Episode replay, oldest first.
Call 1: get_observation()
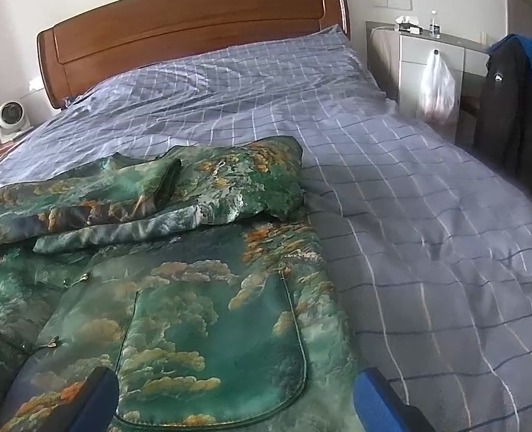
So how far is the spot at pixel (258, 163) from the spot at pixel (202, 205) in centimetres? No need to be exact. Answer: 9
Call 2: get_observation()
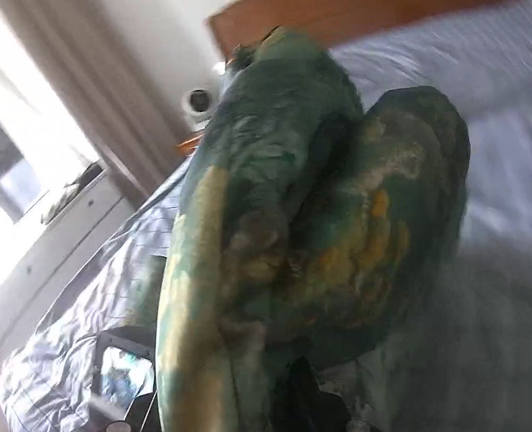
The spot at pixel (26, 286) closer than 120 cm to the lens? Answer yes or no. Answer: No
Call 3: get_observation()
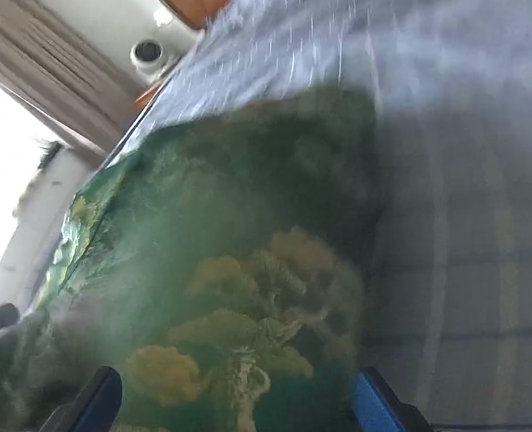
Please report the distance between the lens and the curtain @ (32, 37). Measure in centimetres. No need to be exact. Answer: 156
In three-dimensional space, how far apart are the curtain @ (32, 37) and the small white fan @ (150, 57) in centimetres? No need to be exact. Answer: 88
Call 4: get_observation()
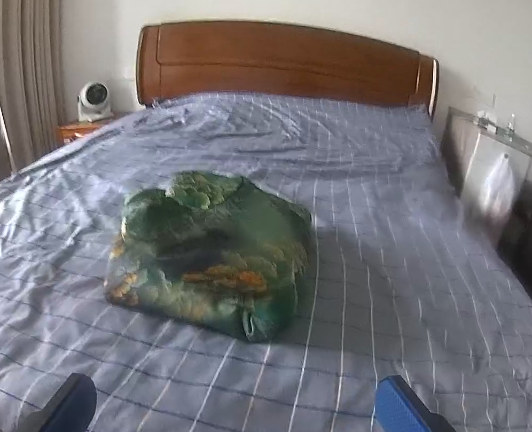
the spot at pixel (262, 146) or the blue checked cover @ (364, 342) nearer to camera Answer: blue checked cover @ (364, 342)
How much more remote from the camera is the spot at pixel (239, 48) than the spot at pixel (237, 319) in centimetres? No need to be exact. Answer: 136
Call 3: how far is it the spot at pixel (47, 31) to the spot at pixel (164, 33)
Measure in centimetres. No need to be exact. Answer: 86
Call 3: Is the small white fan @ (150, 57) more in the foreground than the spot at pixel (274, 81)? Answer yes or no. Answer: No
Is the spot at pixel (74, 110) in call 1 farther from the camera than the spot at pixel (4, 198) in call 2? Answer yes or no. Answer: No
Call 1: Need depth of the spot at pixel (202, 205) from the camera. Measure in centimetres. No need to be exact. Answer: 37
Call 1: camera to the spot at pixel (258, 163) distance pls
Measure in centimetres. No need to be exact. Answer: 41
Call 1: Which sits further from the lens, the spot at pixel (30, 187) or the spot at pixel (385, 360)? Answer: spot at pixel (30, 187)
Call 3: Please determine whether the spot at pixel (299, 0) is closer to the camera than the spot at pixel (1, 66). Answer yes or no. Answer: Yes
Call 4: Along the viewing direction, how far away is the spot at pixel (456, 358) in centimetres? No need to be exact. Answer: 45
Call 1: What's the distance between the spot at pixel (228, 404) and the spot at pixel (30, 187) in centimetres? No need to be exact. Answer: 51
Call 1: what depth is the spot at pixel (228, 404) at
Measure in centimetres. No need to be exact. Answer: 18
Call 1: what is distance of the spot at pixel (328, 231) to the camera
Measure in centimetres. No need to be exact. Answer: 38
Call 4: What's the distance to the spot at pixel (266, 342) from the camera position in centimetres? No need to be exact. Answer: 42
